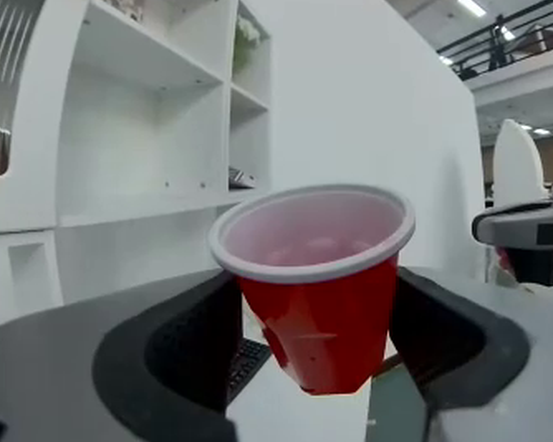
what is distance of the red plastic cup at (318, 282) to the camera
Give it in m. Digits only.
0.082
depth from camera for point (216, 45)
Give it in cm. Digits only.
57.6
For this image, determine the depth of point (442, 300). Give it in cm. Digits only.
7.8
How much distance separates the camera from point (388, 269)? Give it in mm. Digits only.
88
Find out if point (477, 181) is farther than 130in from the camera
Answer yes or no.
No.
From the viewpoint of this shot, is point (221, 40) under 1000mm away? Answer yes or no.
Yes.
